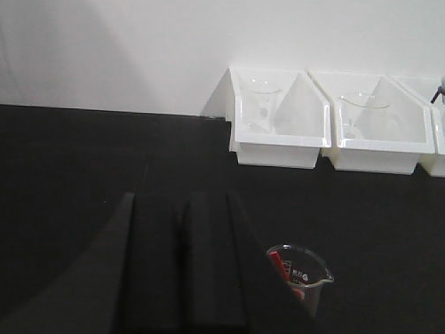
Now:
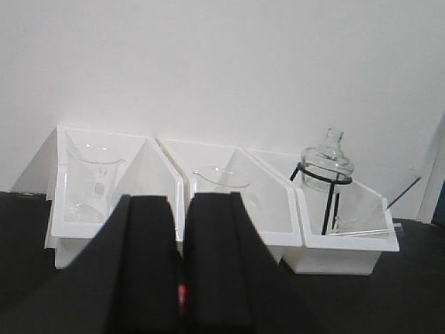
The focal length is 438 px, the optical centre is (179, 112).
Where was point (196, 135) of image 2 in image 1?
[343, 67]
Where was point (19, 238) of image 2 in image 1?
[212, 145]
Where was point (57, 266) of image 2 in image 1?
[239, 163]
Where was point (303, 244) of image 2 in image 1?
[435, 153]
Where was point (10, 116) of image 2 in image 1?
[196, 62]
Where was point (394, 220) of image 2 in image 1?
out of view
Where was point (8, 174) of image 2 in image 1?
[198, 103]
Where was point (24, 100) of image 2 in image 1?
[205, 49]
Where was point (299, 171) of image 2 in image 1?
[440, 94]
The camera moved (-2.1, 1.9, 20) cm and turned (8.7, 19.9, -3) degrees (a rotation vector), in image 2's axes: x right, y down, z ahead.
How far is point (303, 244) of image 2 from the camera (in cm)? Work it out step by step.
Match in image 1: (435, 153)
Lens distortion: small
Without the rotation = (435, 153) rotated by (-8.7, -19.9, 3) degrees = (259, 221)
Parallax in x = 259 - 303 = -44 px
Pixels from centre = 259 - 179 = 80 px
Depth = (focal length · move right - pixels from centre · move ahead) / parallax = (438 · (-2.1) - 80 · 20) / (-44) = (-919.8 - 1600) / (-44) = -2519.8 / (-44) = 57.3 cm
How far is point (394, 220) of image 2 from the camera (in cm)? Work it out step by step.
Match in image 1: out of view, so can't triangulate
Estimated depth ≈ 89.3 cm
